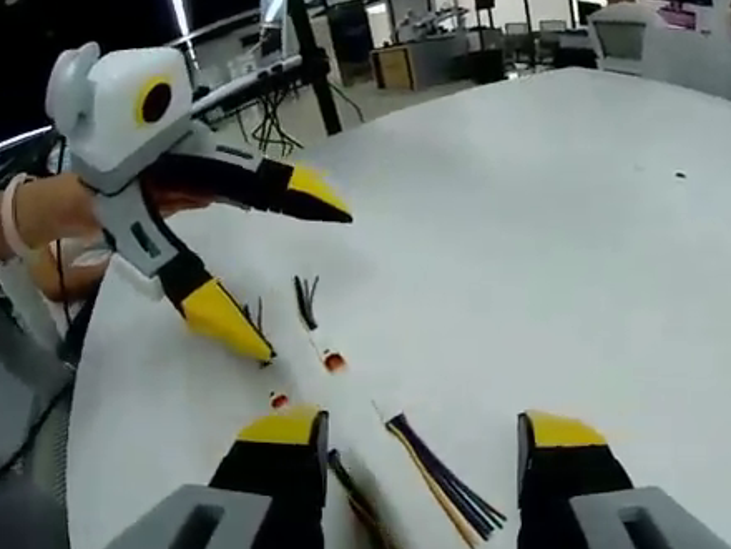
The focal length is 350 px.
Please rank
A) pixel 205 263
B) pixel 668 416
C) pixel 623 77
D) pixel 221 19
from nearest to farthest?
pixel 668 416
pixel 205 263
pixel 623 77
pixel 221 19

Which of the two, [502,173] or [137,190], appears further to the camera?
[502,173]

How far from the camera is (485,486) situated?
11.5cm

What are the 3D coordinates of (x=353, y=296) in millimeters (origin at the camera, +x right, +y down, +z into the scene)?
(-8, 15, 229)

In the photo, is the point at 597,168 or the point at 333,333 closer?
the point at 333,333

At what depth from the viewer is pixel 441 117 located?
1.679ft

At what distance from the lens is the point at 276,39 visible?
49.4 cm

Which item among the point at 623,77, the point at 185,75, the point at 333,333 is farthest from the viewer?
the point at 623,77

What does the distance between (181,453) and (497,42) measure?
5602mm

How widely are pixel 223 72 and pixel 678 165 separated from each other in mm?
6265

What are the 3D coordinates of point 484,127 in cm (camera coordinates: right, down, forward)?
(15.8, -20.1, 42.7)

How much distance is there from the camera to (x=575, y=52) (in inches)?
111.51

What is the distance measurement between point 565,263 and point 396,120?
450mm

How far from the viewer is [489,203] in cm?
27.2

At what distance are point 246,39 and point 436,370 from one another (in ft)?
20.814

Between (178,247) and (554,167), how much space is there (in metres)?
0.323

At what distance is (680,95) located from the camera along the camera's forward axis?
16.56 inches

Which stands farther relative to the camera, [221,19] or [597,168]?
[221,19]

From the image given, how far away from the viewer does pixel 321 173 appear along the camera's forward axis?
430mm

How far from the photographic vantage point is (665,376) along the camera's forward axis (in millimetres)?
115

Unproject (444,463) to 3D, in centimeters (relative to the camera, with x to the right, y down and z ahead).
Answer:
(3.1, 7.9, 12.8)

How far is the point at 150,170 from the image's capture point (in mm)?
175

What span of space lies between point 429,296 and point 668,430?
6.06 inches
